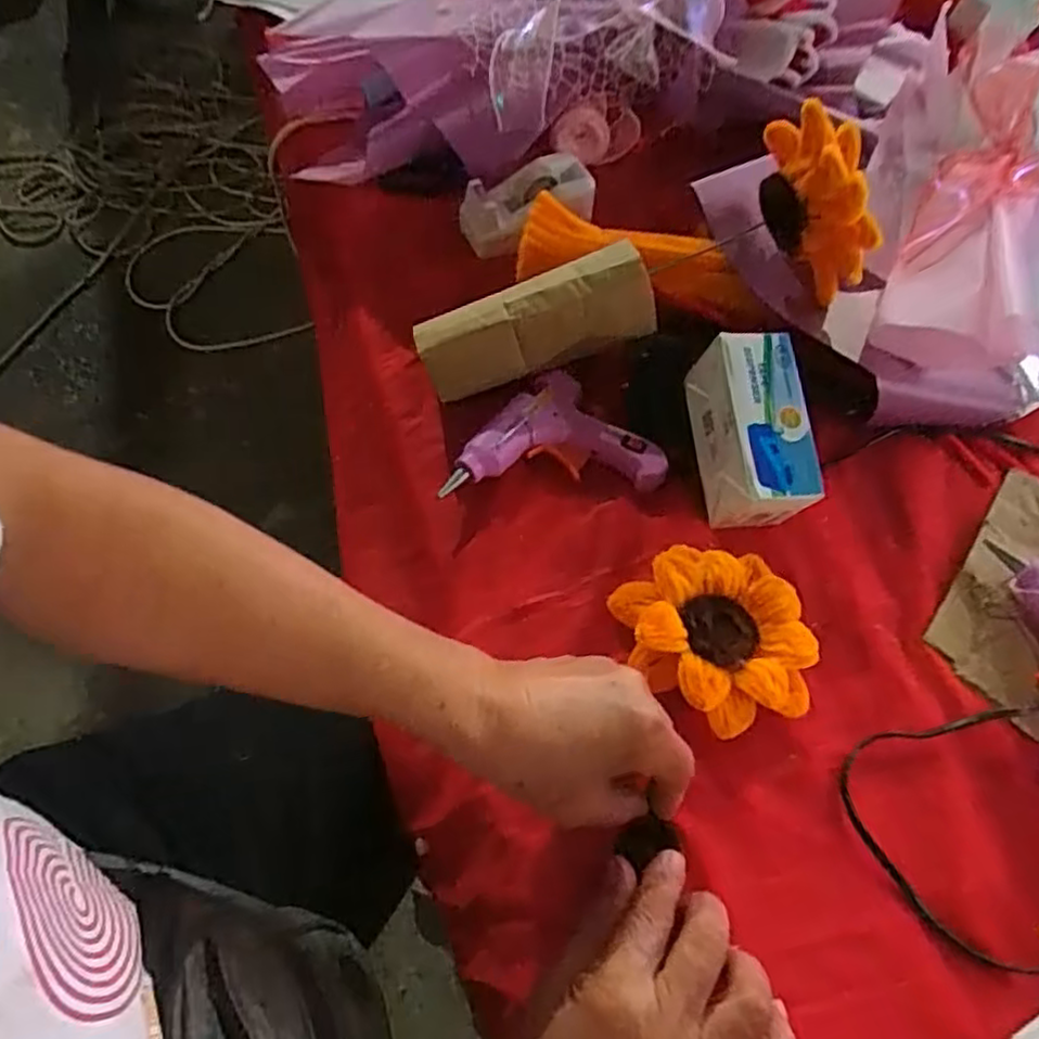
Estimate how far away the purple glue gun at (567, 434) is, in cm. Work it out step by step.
Edge pixels: (448, 477), (668, 472)
Physical span: about 14.2 cm
Span in pixels = sqrt((668 - 448)^2 + (477 - 472)^2) = 220 px
Focal length: about 730 px
Depth = focal length * physical span / span in pixels = 730 * 14.2 / 220 = 47.1 cm
